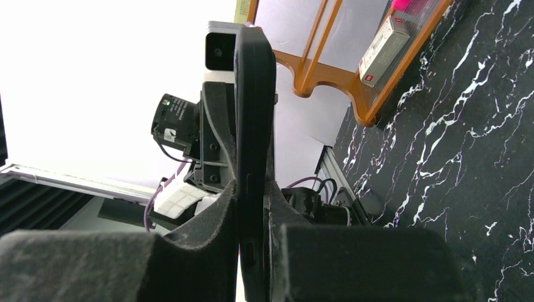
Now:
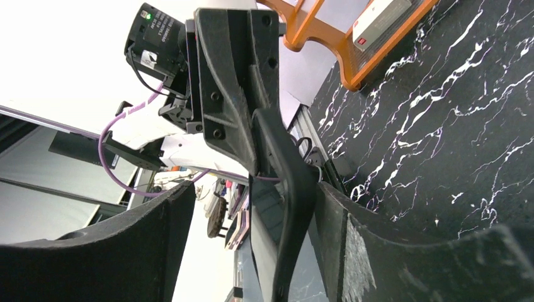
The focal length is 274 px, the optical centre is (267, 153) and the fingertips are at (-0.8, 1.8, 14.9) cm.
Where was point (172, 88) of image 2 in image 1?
[190, 155]
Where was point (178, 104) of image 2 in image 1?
[195, 168]
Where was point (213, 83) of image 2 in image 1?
[212, 135]
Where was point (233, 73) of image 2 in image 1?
[227, 125]
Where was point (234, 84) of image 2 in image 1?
[227, 133]
